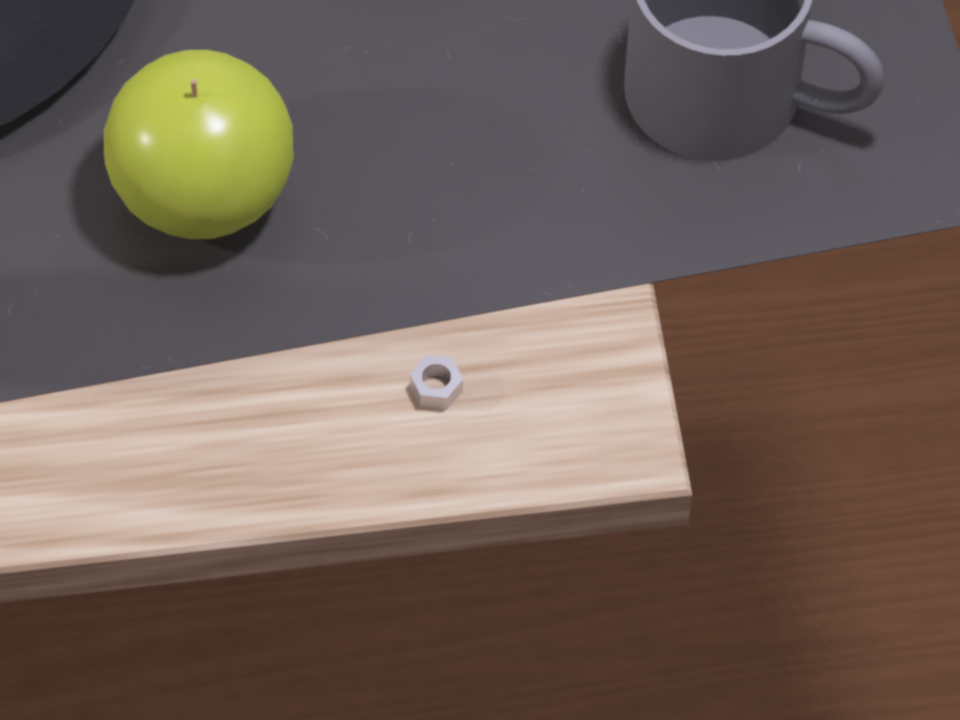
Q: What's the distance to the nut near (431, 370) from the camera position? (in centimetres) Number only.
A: 168
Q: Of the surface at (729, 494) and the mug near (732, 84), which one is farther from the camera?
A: surface at (729, 494)
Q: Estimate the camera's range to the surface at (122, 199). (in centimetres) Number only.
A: 169
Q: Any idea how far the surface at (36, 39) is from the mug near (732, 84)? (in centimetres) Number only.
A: 31
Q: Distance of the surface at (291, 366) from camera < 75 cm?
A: no
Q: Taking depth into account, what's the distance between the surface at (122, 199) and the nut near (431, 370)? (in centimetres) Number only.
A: 15
